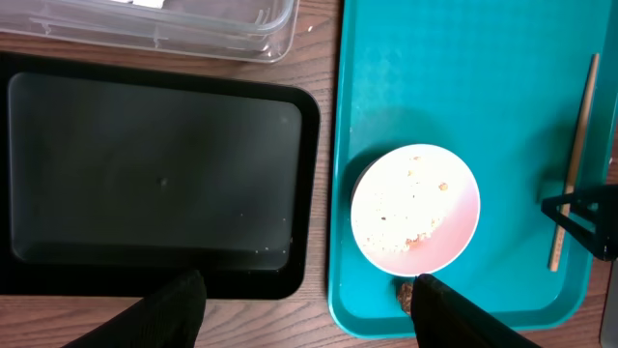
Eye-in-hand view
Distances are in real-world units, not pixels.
> I want to know how far the spot at column 409, row 93 is from the spot at column 577, row 178.
22.6cm
> I'd like to know the distance between the spot at column 490, row 115 and the spot at column 406, row 253.
16.8cm
> Depth to the spot at column 577, row 178, please.
35.1cm
> Estimate, in the real 3D scene, the distance from the spot at column 362, row 131 to the spot at column 191, row 66.
16.8cm
> What distance is the spot at column 191, row 66 from the camera at?
27.7cm
> Tell me the distance between the camera and the spot at column 409, row 93.
30.8cm
